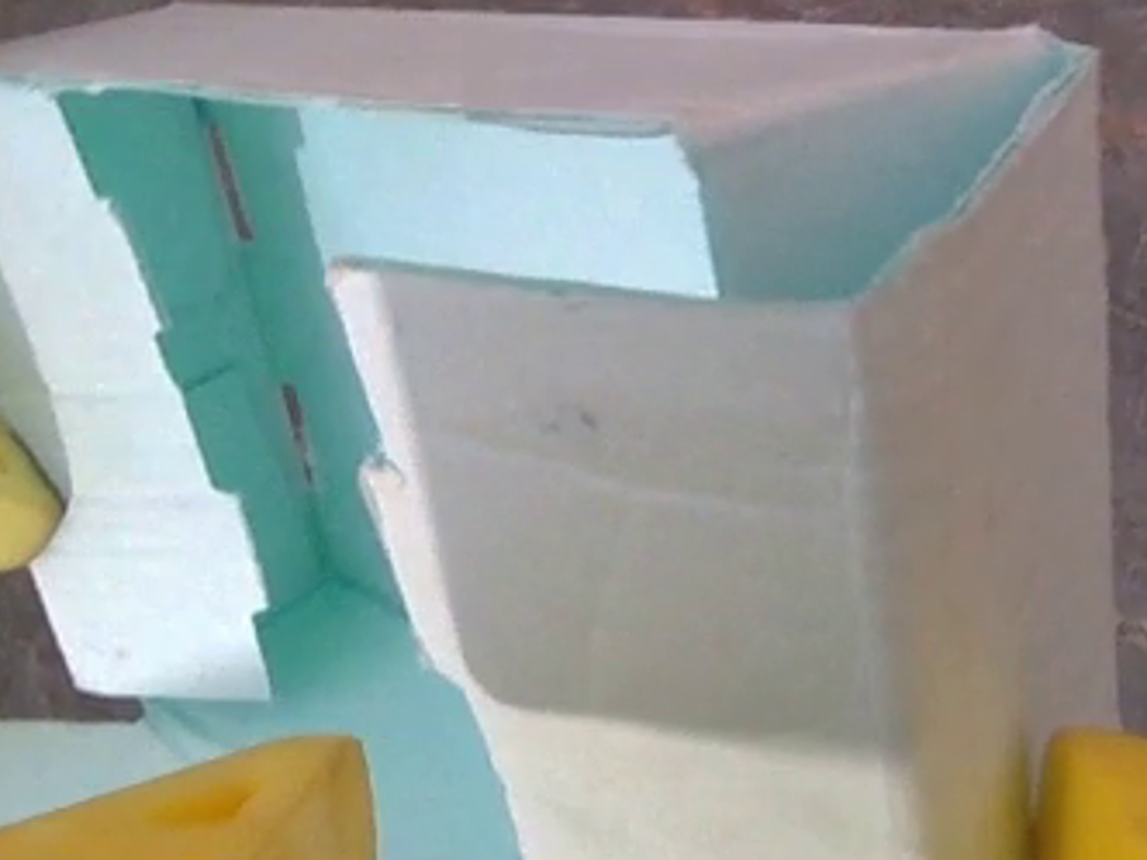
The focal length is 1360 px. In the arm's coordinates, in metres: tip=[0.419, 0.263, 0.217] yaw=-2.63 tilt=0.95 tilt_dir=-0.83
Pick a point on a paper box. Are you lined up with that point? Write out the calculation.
Paper box: at (640, 360)
Spot straight below the gripper: (703, 797)
Error right in the picture ≈ 0.004 m
Error up in the picture ≈ 0.022 m
Picture right, in the arm's axes = (cos(yaw), sin(yaw)) = (cos(-2.63), sin(-2.63)) = (-0.872, -0.490)
Picture up, in the arm's axes = (-sin(yaw), cos(yaw)) = (0.490, -0.872)
Move = error right * picture right + error up * picture up = 0.004 * (-0.872, -0.490) + 0.022 * (0.490, -0.872) = (0.007, -0.021) m
Target = tip + move = (0.419, 0.263) + (0.007, -0.021) = (0.426, 0.242) m
Length of the move = sqrt(0.007^2 + (-0.021)^2) = 0.022 m
Lined up (within 0.02 m)? 0.022 >= 0.02, so no
